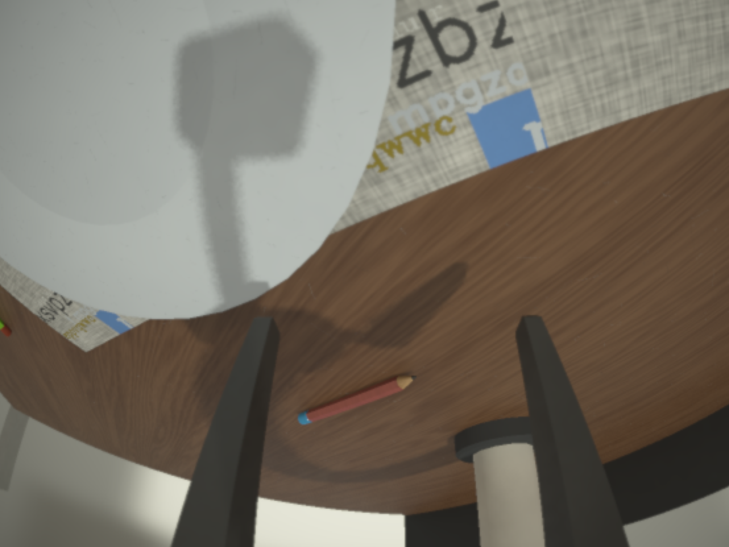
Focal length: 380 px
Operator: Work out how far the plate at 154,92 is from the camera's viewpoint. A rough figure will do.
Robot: 0.10 m
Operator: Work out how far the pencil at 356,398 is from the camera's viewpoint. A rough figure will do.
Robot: 0.25 m
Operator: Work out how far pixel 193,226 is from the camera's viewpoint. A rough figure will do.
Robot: 0.13 m
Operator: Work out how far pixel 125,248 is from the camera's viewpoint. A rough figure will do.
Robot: 0.15 m
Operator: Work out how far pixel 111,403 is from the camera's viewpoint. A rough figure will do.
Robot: 0.34 m
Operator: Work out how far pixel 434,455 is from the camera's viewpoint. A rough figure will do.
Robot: 0.38 m
